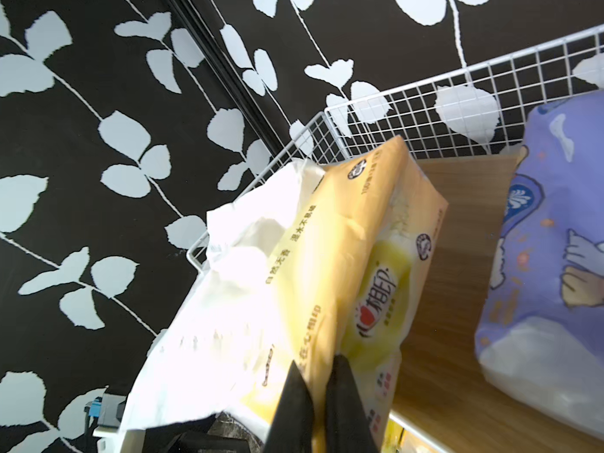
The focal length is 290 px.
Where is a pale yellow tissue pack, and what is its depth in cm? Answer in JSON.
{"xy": [349, 261], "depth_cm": 9.3}
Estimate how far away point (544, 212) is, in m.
0.12
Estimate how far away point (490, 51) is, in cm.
33.8
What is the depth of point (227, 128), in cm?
71.8
